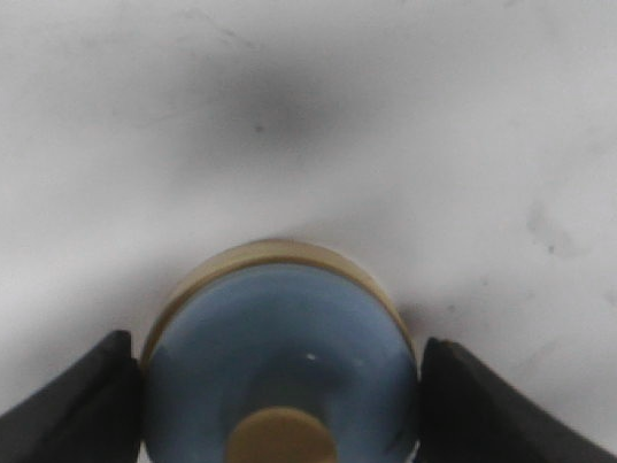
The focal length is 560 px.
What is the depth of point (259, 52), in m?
0.12
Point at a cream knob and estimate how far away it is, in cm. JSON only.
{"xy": [282, 461], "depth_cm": 9.3}
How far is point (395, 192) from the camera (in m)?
0.13
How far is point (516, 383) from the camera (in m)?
0.14
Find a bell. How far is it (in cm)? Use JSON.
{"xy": [282, 396], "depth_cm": 9.8}
